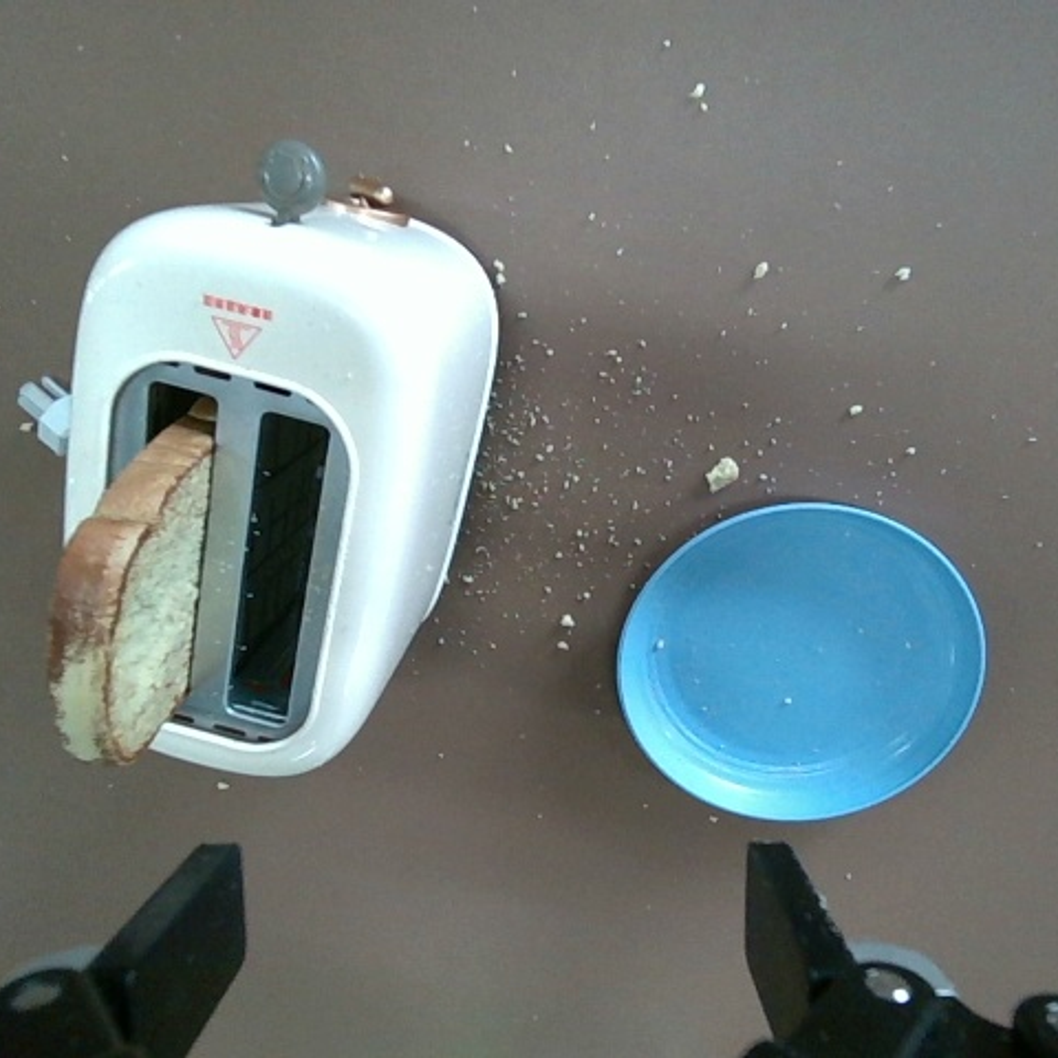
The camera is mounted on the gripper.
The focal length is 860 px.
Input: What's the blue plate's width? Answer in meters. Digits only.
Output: 0.195
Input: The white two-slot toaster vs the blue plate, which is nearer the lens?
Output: white two-slot toaster
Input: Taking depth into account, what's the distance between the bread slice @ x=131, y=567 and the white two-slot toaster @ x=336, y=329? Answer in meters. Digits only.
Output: 0.099
